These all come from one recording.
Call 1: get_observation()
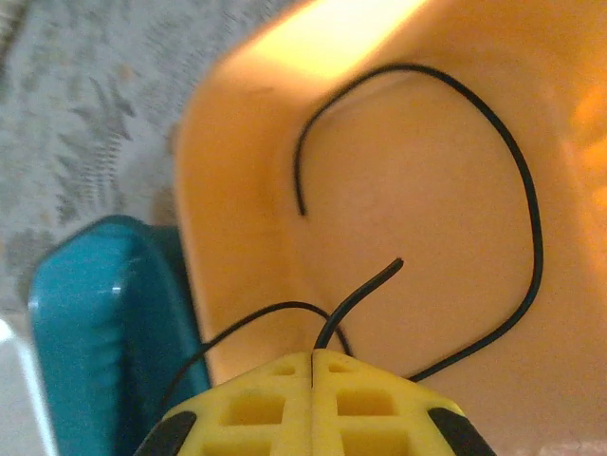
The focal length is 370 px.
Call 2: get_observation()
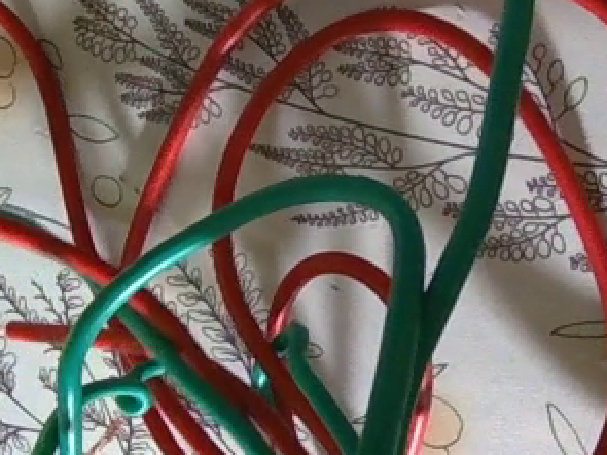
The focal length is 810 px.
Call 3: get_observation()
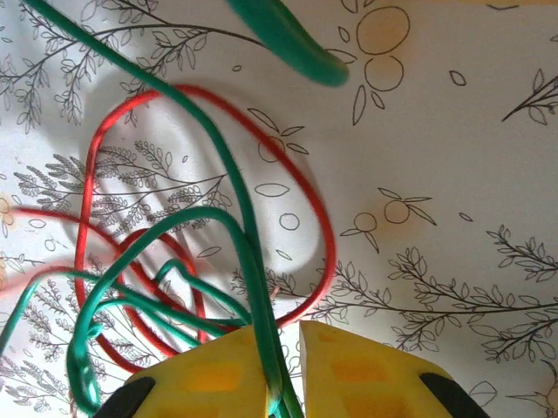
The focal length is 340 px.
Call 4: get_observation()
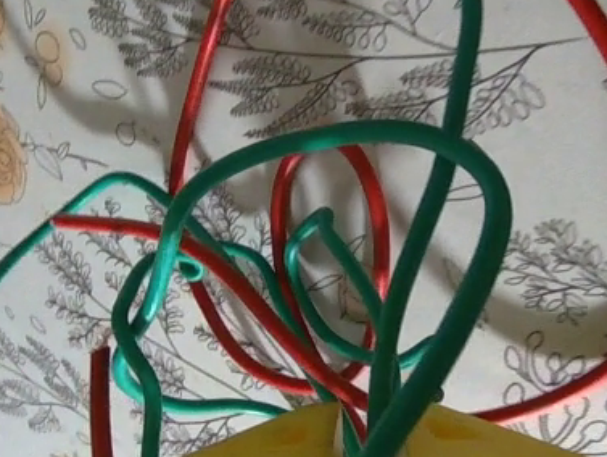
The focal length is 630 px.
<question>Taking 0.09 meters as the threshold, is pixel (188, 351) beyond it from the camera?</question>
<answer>Yes</answer>
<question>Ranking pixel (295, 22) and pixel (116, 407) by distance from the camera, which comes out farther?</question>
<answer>Pixel (116, 407) is the farther one.</answer>
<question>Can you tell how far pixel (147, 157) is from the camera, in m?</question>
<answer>Looks like 0.152 meters.</answer>
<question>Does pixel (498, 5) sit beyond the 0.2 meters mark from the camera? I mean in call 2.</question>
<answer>No</answer>
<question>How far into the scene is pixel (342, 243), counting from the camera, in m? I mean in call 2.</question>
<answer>Around 0.130 meters.</answer>
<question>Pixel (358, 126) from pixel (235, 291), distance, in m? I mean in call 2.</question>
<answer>The distance is about 0.034 meters.</answer>
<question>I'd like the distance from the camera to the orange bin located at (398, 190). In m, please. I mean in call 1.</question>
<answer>It's 0.173 meters away.</answer>
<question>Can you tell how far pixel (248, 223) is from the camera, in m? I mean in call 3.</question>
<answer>Estimated at 0.100 meters.</answer>
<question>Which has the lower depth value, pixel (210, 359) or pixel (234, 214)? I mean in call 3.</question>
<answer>The closer one is pixel (210, 359).</answer>
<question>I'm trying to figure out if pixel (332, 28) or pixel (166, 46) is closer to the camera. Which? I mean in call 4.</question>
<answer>Pixel (332, 28) is nearer the lens.</answer>
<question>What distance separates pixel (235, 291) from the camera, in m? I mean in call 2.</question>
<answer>Roughly 0.135 meters from the viewpoint.</answer>
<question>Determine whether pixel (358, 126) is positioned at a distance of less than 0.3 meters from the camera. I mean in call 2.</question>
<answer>Yes</answer>
